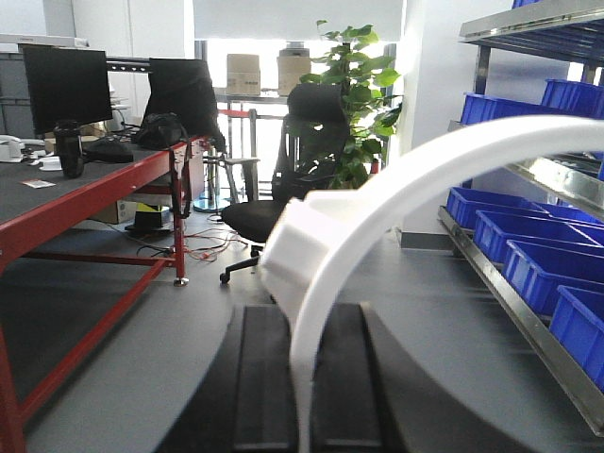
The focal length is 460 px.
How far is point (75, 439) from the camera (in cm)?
151.6
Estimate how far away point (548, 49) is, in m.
2.31
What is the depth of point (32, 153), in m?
2.01
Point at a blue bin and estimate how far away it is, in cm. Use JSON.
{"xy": [535, 268], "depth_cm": 167.8}
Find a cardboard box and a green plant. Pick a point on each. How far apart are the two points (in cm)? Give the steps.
Cardboard box: pixel (242, 75), depth ~ 340.1 cm
Green plant: pixel (363, 75), depth ~ 324.6 cm
Offset in the image plane ~ 87.0 cm
Depth offset = 340.1 - 324.6 = 15.5 cm
Distance = sqrt(offset in the image plane**2 + depth offset**2) = sqrt(87.0**2 + 15.5**2) = 88.4 cm
